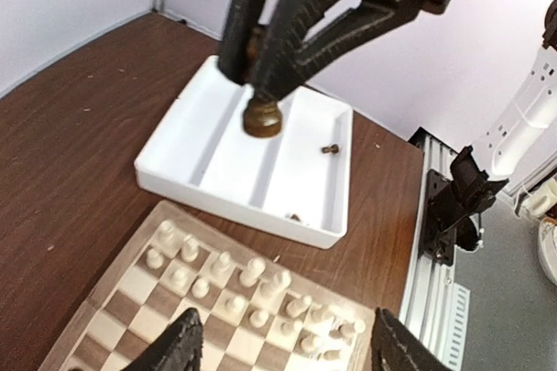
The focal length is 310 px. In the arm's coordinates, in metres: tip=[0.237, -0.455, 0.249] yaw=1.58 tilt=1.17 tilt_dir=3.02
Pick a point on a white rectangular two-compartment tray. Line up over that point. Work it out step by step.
White rectangular two-compartment tray: pixel (212, 198)
Where the gripper would land: (220, 365)
Error right in the picture ≈ -0.029 m
Error up in the picture ≈ 0.179 m
Picture right, in the arm's axes = (cos(yaw), sin(yaw)) = (cos(1.58), sin(1.58)) = (-0.009, 1.000)
Picture up, in the arm's axes = (-sin(yaw), cos(yaw)) = (-1.000, -0.009)
Move = error right * picture right + error up * picture up = -0.029 * (-0.009, 1.000) + 0.179 * (-1.000, -0.009) = (-0.179, -0.031) m
New position = tip + move = (0.237, -0.455) + (-0.179, -0.031) = (0.058, -0.486) m
Distance to move = sqrt((-0.179)^2 + (-0.031)^2) = 0.182 m
Lined up to begin with (within 0.02 m)? 0.182 >= 0.02, so no
